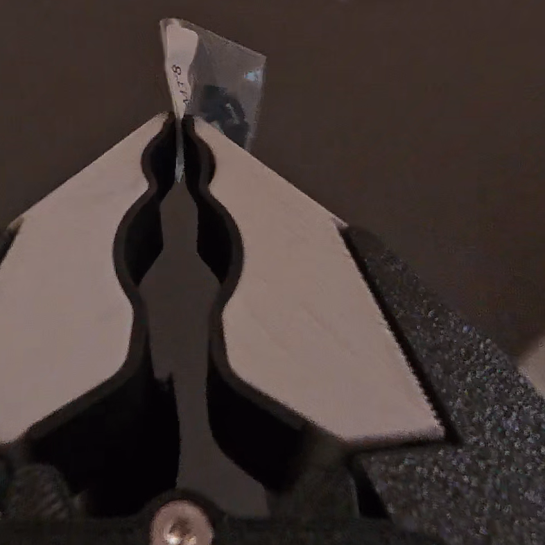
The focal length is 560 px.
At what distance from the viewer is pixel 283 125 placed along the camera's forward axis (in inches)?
6.85

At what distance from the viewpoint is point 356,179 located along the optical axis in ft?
0.577

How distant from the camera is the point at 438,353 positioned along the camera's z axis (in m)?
0.081

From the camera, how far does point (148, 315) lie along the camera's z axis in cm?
17.2

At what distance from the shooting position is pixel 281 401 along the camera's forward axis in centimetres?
7.3

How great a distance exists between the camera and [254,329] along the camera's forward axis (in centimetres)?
8.0

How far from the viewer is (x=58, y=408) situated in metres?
0.067

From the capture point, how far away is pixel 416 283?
90 mm

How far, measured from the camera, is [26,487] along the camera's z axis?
0.060 m
